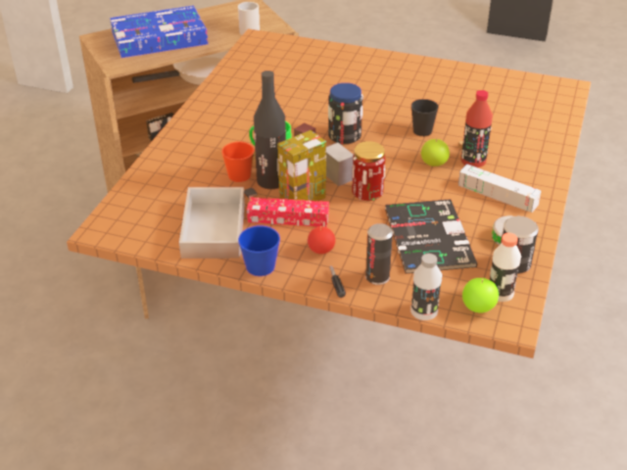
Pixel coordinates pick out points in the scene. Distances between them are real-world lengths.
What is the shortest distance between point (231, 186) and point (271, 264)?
1.131 ft

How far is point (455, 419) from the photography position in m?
2.789

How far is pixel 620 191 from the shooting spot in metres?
3.678

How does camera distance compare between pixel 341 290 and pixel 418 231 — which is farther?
pixel 418 231

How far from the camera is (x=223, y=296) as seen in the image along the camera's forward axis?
321.5 cm

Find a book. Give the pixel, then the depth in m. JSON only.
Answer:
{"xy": [429, 234], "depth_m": 2.103}

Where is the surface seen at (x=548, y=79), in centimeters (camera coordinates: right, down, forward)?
(68.0, -45.0, 266.7)

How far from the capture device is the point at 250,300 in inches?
125.94

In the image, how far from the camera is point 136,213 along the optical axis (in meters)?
2.186

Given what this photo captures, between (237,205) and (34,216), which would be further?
(34,216)

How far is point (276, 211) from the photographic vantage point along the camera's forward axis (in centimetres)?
212.8

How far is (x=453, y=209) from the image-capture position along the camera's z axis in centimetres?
217.6

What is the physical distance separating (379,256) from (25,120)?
2650 millimetres

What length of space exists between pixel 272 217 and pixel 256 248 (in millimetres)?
124

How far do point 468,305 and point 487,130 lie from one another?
0.553m

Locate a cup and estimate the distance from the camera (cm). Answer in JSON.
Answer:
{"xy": [238, 161], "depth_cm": 223.0}

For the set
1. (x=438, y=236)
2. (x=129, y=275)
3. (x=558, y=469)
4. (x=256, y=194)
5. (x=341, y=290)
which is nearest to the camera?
(x=341, y=290)

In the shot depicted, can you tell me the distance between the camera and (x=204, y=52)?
3014 millimetres

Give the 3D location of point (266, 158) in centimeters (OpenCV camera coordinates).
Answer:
(-11.1, -18.4, 220.1)
